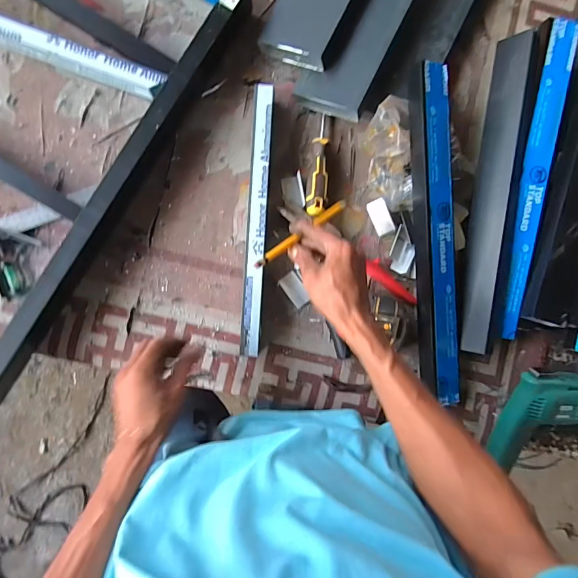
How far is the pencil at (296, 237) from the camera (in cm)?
46.9
